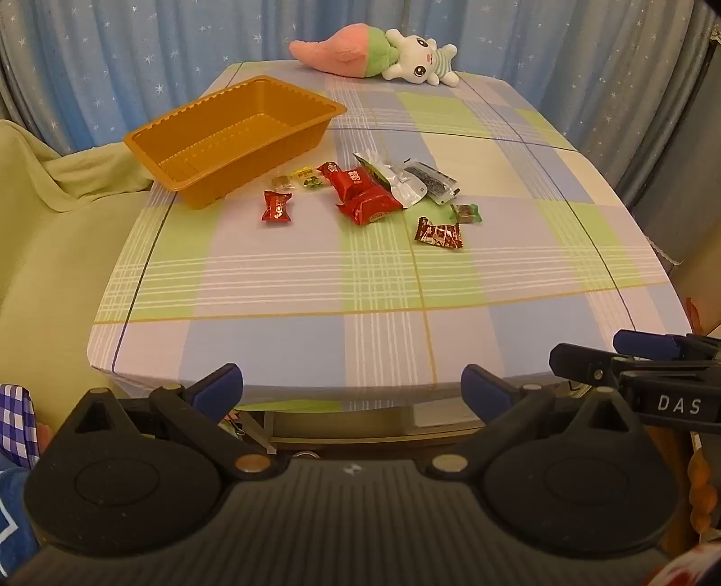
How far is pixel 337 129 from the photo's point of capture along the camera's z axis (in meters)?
0.513

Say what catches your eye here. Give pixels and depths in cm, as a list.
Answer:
- red packs (365, 194): 37.1 cm
- orange tray (149, 140): 40.5 cm
- brown-red candy (440, 233): 36.3 cm
- plush toy (374, 52): 58.6 cm
- green candy (467, 213): 38.9 cm
- red candy (276, 206): 36.8 cm

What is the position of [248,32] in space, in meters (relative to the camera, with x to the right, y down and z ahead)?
(-0.285, -0.698, 0.698)

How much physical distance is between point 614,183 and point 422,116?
1.198 m

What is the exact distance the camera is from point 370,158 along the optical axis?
16.74 inches

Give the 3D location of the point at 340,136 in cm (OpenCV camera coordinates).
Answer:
(-1.9, -23.9, 50.0)

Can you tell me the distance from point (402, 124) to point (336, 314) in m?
0.396

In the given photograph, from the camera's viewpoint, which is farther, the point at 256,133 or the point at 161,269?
the point at 256,133

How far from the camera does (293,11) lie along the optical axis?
0.673 m

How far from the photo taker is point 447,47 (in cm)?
63.4

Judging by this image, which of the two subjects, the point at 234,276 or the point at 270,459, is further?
the point at 234,276

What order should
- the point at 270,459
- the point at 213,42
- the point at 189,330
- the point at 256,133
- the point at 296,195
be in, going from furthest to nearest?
the point at 213,42 → the point at 256,133 → the point at 296,195 → the point at 189,330 → the point at 270,459

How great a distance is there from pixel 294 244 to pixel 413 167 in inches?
7.71

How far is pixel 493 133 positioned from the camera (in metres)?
0.557

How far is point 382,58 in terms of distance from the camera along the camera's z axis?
602mm

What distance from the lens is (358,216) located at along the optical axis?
0.364m

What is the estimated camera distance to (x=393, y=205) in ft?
1.209

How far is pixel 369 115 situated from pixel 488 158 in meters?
0.223
